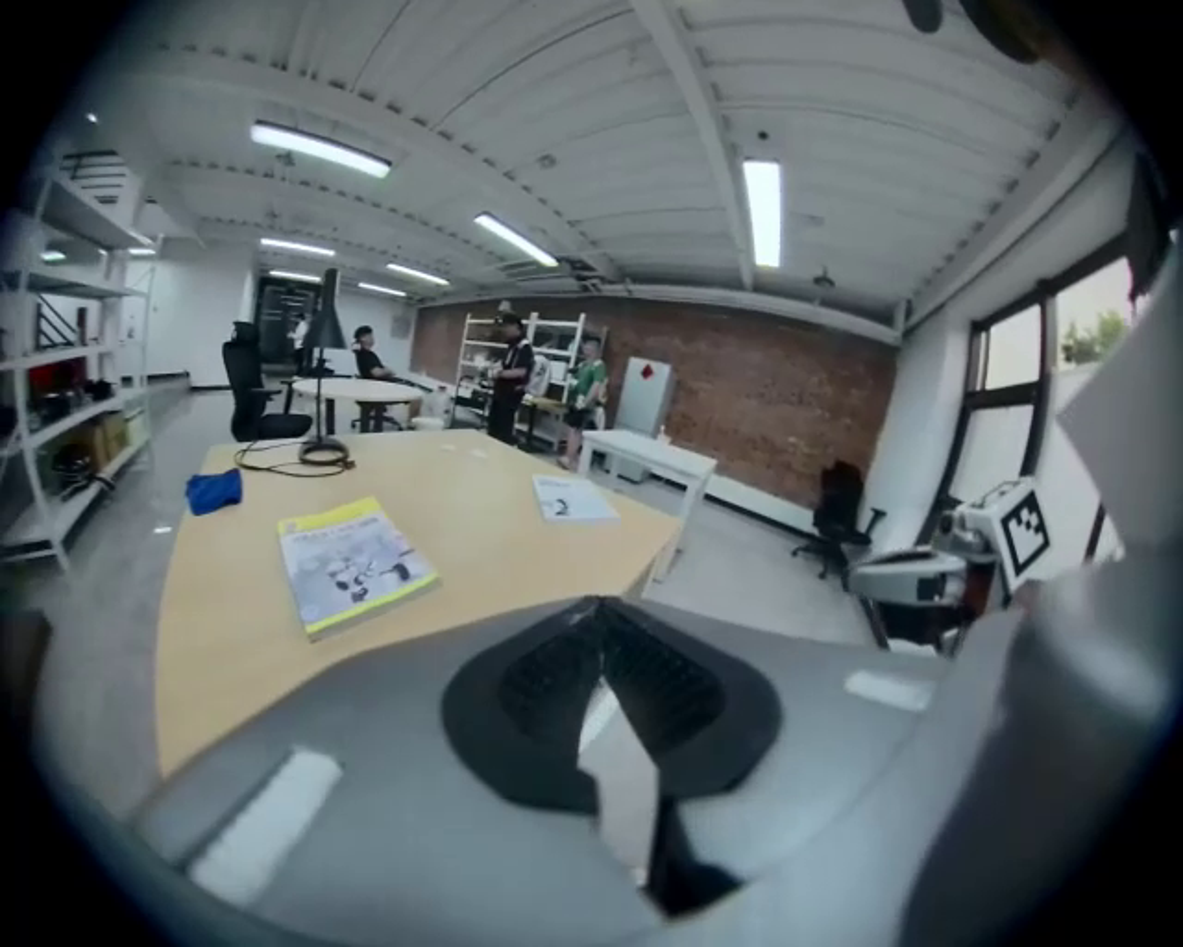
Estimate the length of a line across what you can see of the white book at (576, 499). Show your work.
True size ≈ 19.5 cm
Opposite edges: (536, 499), (607, 499)
Apparent size = 607 - 536 = 71 px
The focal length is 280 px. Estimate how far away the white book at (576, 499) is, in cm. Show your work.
Depth = focal length * true size / apparent size = 280 * 19.5 / 71 = 76.9 cm
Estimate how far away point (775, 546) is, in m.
2.449
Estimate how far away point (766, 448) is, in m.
3.028
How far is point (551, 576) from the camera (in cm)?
43.1
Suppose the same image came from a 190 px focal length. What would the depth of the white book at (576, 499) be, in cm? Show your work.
Depth = focal length * true size / apparent size = 190 * 19.5 / 71 = 52.2 cm
